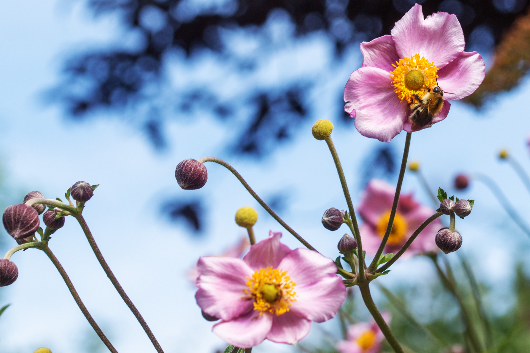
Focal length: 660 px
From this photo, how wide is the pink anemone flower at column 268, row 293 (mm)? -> The span of the pink anemone flower at column 268, row 293 from edge to edge is 50 mm.
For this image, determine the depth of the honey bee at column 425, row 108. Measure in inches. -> The honey bee at column 425, row 108 appears at a camera distance of 9.4 in.
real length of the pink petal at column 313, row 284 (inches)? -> The true length of the pink petal at column 313, row 284, not its pixel size, is 1.0 in.
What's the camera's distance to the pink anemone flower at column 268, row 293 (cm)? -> The pink anemone flower at column 268, row 293 is at a depth of 22.1 cm.
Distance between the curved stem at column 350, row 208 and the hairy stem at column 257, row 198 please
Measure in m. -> Between the curved stem at column 350, row 208 and the hairy stem at column 257, row 198, the distance is 0.033 m.
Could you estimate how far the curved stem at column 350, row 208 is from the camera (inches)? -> From the viewpoint of this photo, the curved stem at column 350, row 208 is 9.1 in away.
